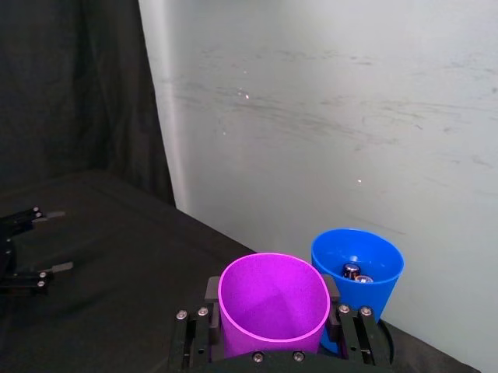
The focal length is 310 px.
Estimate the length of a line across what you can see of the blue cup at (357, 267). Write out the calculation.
Actual span ≈ 6.0 cm
Endpoints: (312, 245), (394, 286)
Apparent span = sqrt((394 - 312)^2 + (286 - 245)^2) = 92 px
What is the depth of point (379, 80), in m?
0.570
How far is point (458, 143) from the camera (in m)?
0.520
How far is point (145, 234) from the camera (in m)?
0.543
